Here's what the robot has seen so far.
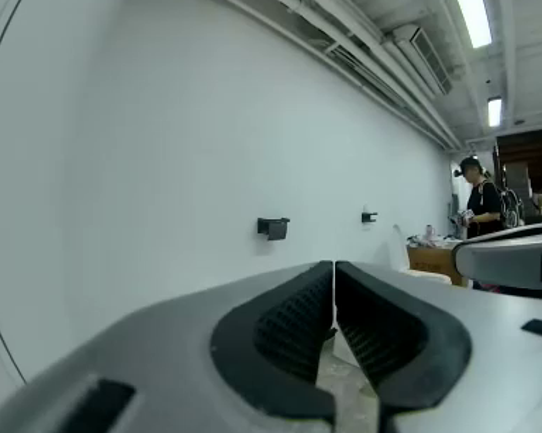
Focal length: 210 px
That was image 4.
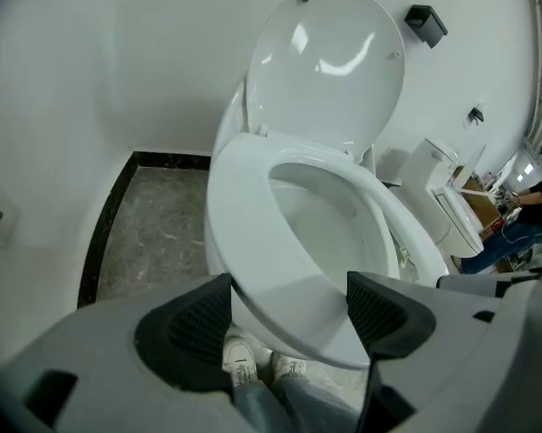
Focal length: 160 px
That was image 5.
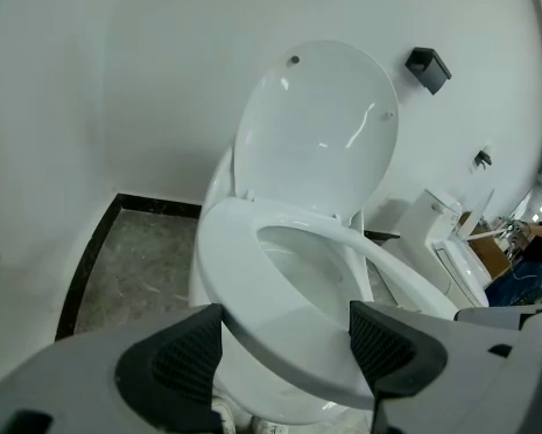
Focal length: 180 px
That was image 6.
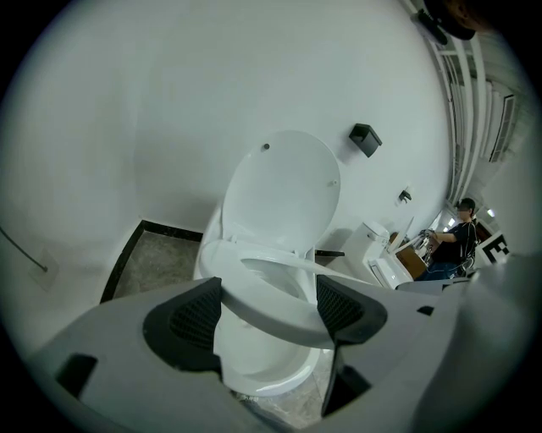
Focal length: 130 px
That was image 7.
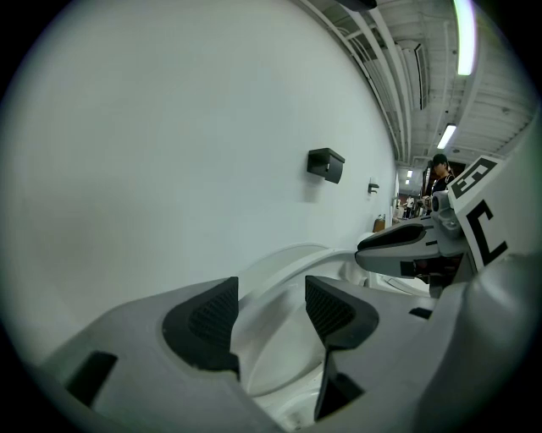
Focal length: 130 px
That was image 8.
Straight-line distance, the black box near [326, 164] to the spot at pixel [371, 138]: 128 cm.
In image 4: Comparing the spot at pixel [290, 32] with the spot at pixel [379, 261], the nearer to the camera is the spot at pixel [290, 32].
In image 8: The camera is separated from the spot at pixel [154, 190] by 25 cm.
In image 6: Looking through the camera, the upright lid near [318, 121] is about 34 cm away.
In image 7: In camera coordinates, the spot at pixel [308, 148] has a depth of 34 cm.
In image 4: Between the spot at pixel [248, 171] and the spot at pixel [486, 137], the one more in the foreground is the spot at pixel [248, 171].
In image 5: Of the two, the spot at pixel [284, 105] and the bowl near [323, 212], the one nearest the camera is the spot at pixel [284, 105].
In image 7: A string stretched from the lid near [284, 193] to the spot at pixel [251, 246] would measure 20 cm.
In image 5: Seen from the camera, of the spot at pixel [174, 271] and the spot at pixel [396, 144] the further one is the spot at pixel [396, 144].
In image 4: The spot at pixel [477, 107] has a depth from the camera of 181 cm.
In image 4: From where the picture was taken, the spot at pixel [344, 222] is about 181 cm away.
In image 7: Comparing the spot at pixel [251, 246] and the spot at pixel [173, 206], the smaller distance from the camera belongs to the spot at pixel [251, 246].
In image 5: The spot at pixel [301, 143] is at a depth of 34 cm.
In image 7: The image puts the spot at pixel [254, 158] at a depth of 32 cm.
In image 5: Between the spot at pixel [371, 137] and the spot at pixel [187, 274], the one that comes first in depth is the spot at pixel [371, 137].
